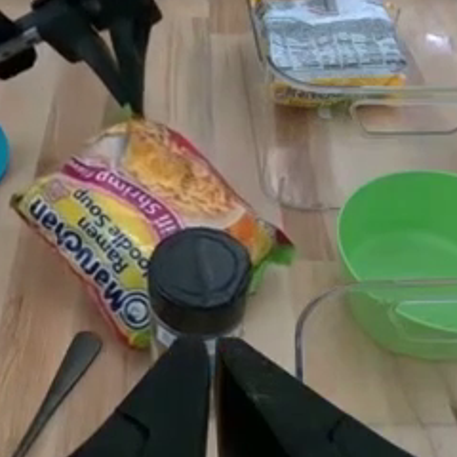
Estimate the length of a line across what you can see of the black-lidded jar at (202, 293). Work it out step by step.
Physical size ≈ 3.9 cm
Endpoints: (149, 293), (246, 293)
Apparent size = 246 − 149 = 97 px
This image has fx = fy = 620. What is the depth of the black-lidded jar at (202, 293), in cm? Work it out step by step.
Depth = focal length × physical size ÷ apparent size = 620 × 3.9 ÷ 97 = 24.9 cm
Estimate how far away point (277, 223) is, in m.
0.42
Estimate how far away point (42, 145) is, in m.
0.47
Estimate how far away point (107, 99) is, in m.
0.51
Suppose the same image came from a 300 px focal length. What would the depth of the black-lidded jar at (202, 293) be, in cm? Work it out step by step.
Depth = focal length × physical size ÷ apparent size = 300 × 3.9 ÷ 97 = 12.1 cm
